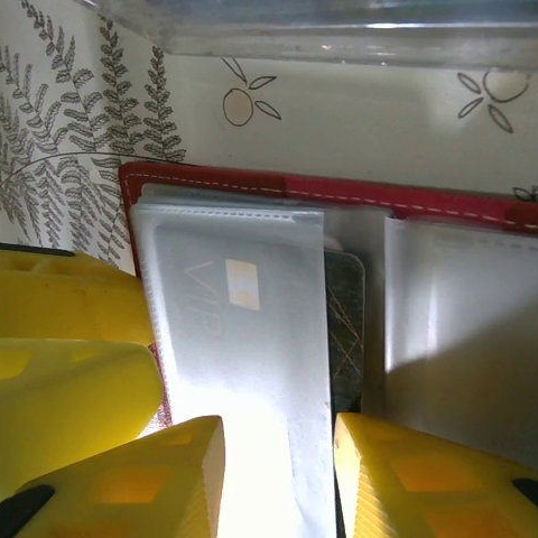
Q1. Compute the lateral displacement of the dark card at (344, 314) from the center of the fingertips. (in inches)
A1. 0.5 inches to the right.

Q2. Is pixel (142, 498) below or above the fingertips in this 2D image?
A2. Below.

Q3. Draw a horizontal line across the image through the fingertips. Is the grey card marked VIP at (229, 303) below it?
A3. No.

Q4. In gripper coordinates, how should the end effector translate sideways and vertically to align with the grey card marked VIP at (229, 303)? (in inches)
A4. 0.5 inches to the left, 0.8 inches up.

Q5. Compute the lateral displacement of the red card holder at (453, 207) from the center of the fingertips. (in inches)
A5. 1.1 inches to the right.

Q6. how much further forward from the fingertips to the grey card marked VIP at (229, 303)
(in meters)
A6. 0.019 meters.

